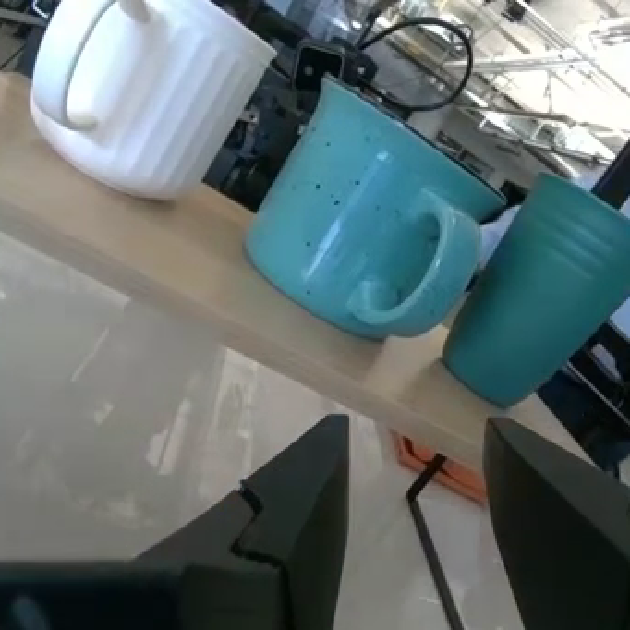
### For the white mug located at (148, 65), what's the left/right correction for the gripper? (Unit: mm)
About 101 millimeters left.

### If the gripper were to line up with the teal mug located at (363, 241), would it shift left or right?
That's left.

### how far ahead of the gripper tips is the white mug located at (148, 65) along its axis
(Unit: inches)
7 inches along the approach axis.

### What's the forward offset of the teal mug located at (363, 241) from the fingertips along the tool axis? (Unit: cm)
18 centimeters or so.

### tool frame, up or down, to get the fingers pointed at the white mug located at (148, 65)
Shift up.

